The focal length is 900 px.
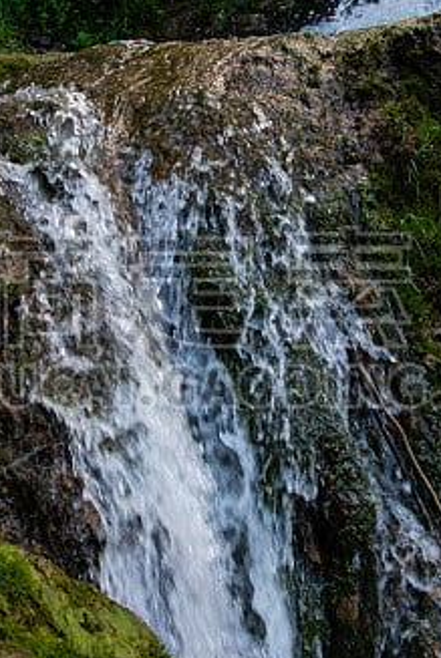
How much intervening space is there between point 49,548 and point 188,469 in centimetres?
78

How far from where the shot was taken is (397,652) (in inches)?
149

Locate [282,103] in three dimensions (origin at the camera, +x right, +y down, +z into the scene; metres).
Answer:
(0.35, -1.27, 5.01)

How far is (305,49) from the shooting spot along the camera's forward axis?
5.34 metres

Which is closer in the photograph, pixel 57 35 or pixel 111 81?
pixel 111 81

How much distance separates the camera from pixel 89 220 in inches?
174

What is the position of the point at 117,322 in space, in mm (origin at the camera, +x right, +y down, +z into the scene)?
(-463, -29, 4100)

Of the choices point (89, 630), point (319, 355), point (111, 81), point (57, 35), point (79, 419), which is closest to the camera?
point (89, 630)

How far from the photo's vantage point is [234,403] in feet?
13.6

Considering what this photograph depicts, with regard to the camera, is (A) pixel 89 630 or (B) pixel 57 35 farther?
(B) pixel 57 35

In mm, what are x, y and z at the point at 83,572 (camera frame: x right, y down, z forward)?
(-509, 912, 3397)

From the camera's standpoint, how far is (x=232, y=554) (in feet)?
12.6

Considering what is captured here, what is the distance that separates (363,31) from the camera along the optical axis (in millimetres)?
5450

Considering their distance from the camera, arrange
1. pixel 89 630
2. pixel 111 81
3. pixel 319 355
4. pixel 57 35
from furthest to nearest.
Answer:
pixel 57 35 → pixel 111 81 → pixel 319 355 → pixel 89 630

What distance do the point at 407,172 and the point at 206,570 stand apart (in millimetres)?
2462

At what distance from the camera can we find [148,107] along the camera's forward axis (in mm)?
4992

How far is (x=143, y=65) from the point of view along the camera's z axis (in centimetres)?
539

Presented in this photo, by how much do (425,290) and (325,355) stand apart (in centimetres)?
73

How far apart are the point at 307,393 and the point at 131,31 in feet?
14.8

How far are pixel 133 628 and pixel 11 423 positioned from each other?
1010mm

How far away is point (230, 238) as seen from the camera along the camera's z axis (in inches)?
177

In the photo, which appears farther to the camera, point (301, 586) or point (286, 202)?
point (286, 202)

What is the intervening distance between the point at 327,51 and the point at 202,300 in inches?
76.6
